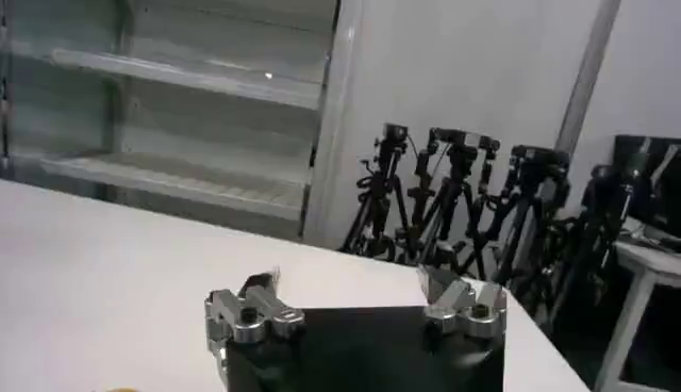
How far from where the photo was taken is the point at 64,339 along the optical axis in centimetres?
33.8

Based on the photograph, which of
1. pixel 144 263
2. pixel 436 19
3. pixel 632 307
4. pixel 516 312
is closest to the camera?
pixel 144 263

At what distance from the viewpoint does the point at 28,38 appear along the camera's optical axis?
42.95 inches

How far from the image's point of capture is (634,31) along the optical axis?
4.948 ft

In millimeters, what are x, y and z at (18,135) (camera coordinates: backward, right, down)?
(-1106, -1035, -212)

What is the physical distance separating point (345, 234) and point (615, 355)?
113.5 centimetres

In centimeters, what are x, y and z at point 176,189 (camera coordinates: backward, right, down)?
(-118.5, -57.0, -4.6)

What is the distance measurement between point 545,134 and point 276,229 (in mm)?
1312

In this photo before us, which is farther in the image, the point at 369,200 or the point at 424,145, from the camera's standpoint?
the point at 424,145

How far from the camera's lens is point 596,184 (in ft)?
4.074

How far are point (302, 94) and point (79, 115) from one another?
905 mm

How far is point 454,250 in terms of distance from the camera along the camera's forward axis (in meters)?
1.370

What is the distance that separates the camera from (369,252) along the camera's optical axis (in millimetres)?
1215

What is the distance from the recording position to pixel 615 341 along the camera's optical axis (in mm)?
1267

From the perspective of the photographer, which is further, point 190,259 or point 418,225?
point 418,225

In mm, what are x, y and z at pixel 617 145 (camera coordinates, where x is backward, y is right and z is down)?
(-1600, 1253, -262)

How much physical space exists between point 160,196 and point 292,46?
861mm

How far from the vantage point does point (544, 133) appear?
1.631m

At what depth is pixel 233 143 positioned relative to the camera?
151.0 cm

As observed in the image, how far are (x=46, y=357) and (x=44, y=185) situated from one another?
126.1 centimetres

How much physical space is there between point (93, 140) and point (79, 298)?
51.75 inches

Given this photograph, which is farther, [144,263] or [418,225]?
[418,225]

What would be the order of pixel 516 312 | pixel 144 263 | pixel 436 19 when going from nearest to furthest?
pixel 144 263, pixel 516 312, pixel 436 19
